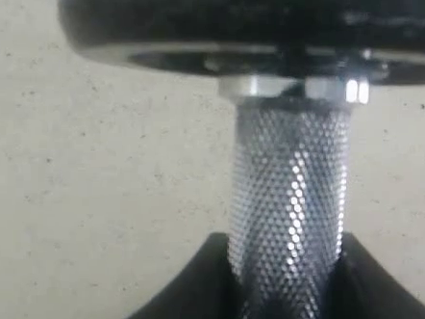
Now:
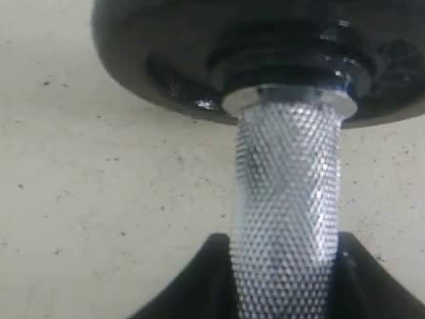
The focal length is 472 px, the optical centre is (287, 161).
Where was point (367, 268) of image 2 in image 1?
on the gripper
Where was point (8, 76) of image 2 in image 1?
out of view
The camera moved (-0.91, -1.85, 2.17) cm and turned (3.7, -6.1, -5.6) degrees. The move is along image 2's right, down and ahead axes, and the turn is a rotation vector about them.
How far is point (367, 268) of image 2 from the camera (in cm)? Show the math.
Same point in image 1: it moves with the camera, so can't triangulate
Depth by eye ≈ 9.8 cm
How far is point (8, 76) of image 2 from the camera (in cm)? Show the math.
Same point in image 1: out of view, so can't triangulate
Depth by eye ≈ 17.4 cm
